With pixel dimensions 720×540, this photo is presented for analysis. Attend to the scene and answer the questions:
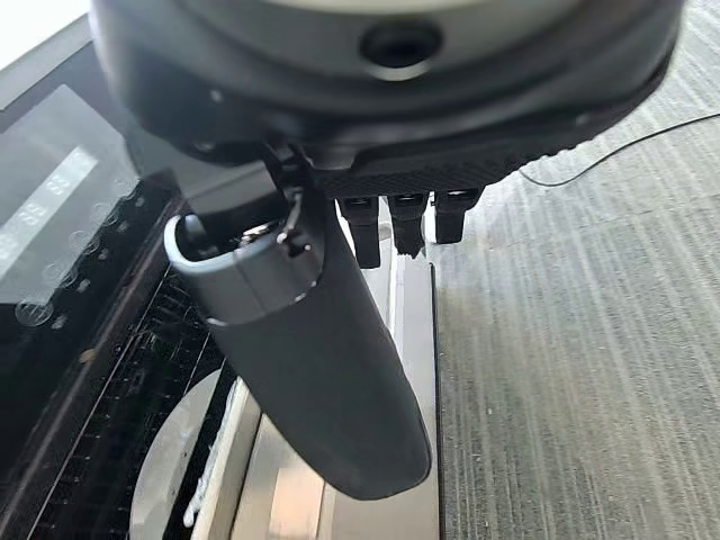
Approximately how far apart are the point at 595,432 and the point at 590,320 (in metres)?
0.192

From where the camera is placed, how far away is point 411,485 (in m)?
0.103

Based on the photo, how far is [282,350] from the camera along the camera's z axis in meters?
0.071

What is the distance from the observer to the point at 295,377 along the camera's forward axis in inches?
2.97

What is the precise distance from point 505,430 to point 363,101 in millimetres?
659

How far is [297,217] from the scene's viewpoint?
6.3cm

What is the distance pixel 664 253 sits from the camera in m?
0.612

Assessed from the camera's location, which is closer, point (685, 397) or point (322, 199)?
point (322, 199)

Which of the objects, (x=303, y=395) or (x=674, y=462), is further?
(x=674, y=462)

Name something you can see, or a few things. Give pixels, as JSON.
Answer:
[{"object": "plate", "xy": [169, 474]}]

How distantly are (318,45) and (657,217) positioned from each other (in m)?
0.845

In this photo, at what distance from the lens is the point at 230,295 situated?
0.206 ft

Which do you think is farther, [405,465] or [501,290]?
[501,290]

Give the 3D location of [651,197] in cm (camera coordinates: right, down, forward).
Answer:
(58.4, -16.6, 67.9)

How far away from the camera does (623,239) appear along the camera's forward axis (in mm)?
661

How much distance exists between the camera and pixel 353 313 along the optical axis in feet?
0.255

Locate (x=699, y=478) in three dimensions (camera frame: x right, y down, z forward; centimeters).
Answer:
(45.1, 26.3, 44.1)

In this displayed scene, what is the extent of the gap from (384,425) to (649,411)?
24.25 inches
